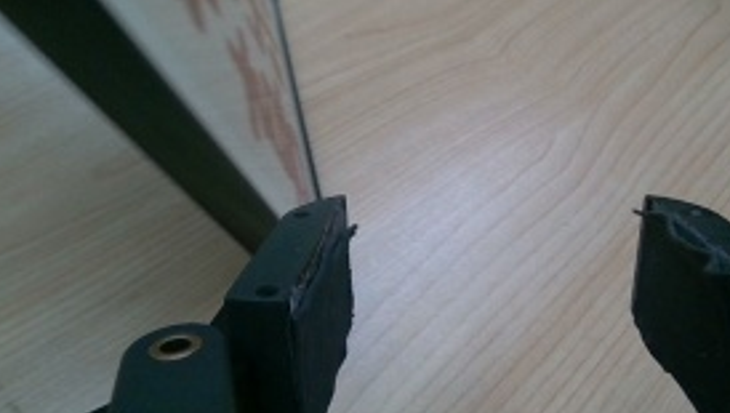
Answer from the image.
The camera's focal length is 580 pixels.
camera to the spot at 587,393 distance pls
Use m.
0.185
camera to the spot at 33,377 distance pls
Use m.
0.177
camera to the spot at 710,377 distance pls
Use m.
0.073
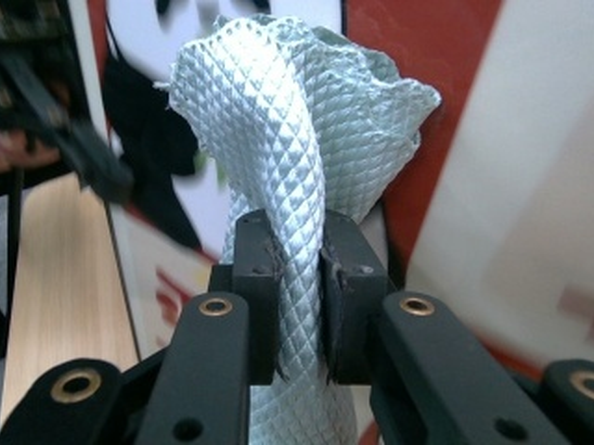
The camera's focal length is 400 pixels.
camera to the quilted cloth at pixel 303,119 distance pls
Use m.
0.079
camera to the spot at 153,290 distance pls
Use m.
0.208
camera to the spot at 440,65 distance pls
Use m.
0.090
